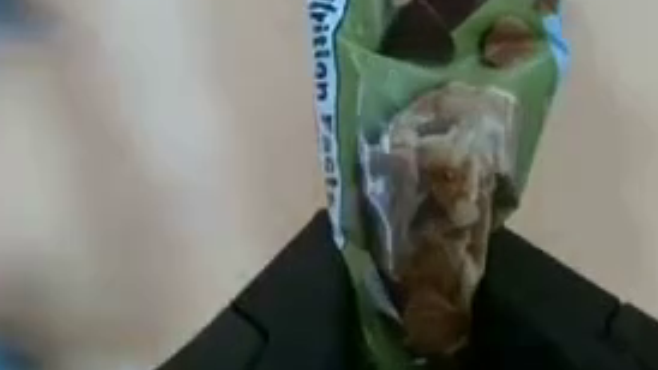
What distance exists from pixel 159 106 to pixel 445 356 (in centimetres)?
14.6

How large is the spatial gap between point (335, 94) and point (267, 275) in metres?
0.021

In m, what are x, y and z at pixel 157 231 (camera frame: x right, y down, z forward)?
(-0.046, 0.012, 0.210)

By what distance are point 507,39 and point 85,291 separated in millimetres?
169

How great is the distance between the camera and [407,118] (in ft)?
0.230

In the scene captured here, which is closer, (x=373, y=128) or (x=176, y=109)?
(x=373, y=128)

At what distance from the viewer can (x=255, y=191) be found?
209 mm

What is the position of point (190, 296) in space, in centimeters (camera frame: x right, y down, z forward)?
(-3.7, 2.9, 21.1)

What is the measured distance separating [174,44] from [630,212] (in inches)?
5.08

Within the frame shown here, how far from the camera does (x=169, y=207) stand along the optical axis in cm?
20.9

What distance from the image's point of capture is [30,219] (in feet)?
0.690

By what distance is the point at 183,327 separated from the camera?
0.696 feet

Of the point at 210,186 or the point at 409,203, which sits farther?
the point at 210,186

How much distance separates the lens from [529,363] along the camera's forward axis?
73mm

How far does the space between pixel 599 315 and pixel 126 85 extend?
0.160 metres

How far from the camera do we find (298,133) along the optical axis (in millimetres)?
207

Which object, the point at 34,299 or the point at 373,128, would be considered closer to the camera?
the point at 373,128

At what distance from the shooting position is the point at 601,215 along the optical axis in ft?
0.681

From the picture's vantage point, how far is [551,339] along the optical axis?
0.069m

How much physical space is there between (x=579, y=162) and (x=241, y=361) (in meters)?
0.160

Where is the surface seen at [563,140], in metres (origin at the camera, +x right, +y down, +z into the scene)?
(0.062, -0.012, 0.206)
